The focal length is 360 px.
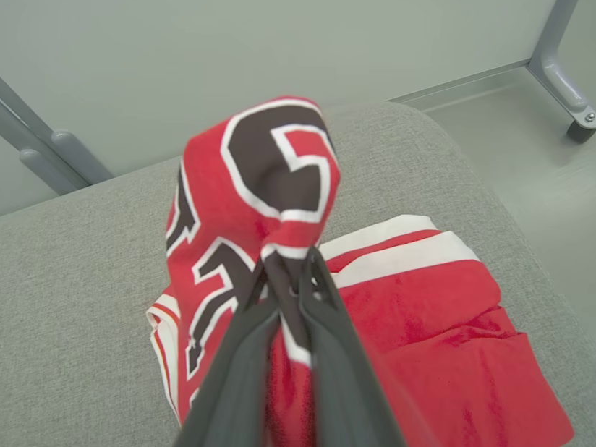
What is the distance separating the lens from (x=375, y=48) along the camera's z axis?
653 millimetres

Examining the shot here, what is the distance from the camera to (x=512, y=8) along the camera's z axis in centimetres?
66.9

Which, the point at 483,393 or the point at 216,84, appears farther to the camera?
the point at 216,84

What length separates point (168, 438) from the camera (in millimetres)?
226

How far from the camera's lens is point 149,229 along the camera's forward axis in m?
0.316

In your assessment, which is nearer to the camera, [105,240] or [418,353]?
[418,353]

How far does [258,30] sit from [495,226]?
1.547 feet

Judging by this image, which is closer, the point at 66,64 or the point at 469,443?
the point at 469,443

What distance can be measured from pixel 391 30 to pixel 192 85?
36.1 centimetres

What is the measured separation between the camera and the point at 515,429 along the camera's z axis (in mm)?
195

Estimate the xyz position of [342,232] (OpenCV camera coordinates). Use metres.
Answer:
(0.036, 0.008, 0.287)

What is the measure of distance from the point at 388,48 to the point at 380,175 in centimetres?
44.2

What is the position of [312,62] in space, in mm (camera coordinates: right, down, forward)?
(28, -285, 642)

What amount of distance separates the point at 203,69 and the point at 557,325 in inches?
23.04

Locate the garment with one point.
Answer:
(262, 165)

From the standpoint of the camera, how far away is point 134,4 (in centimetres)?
48.8

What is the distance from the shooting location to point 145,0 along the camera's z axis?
48.8cm

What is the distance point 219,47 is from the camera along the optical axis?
0.574 m
